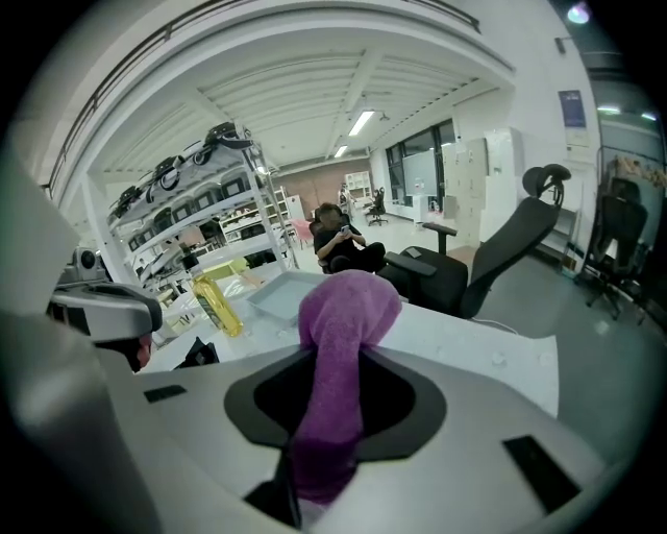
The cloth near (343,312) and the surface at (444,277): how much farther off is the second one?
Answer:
70.7 centimeters
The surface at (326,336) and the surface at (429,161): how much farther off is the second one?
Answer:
311.3 centimeters
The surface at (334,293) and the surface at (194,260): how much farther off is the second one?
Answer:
14.0 centimeters
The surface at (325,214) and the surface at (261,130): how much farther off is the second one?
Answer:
53.9 centimeters
